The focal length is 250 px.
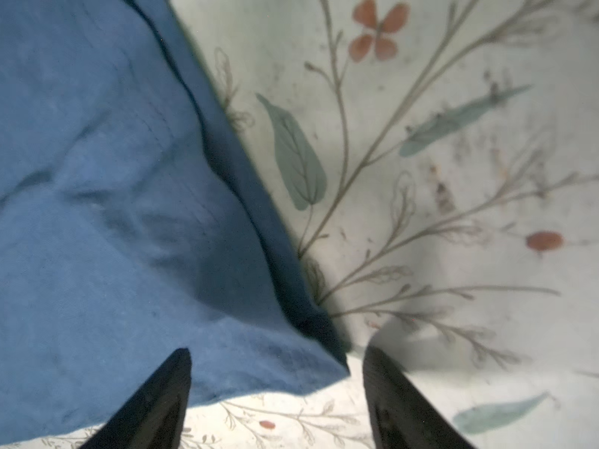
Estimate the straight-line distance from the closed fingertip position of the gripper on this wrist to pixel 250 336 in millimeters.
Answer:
16

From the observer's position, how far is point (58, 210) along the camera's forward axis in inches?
3.84

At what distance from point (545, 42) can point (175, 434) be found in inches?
5.50

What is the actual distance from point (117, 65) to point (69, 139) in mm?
34

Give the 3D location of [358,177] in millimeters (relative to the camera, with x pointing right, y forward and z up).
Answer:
(17, 76, 13)

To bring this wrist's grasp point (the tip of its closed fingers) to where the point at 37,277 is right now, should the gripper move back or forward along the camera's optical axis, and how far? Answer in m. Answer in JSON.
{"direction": "forward", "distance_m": 0.019}

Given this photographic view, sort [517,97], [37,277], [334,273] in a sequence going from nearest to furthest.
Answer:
[517,97], [334,273], [37,277]

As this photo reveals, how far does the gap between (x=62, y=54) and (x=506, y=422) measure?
0.634 feet

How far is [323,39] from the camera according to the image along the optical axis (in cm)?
6.6

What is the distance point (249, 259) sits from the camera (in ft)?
0.299

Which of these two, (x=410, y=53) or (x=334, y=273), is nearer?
(x=410, y=53)

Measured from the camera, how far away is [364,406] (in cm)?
10.8

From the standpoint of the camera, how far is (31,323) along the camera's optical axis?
0.129 metres

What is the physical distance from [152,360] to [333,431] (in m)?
0.092

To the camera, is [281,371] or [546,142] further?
[281,371]

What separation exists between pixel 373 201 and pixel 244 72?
0.052m

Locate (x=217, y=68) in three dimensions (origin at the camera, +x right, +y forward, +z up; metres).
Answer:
(-0.024, 0.072, 0.043)

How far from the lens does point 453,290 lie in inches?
3.29

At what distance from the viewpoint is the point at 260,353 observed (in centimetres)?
10.7

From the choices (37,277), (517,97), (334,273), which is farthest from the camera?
(37,277)

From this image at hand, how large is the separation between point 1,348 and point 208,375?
5.73 inches

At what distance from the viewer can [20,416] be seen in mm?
172

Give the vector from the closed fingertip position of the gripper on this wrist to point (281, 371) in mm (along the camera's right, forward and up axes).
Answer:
(1, 13, -10)

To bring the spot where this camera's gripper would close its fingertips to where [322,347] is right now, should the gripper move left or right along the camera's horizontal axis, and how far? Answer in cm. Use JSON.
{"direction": "right", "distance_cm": 1.7}

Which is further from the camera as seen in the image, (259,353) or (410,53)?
(259,353)

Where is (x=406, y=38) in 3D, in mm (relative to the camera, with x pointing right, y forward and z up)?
(26, 63, 43)

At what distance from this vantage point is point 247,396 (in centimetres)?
11.9
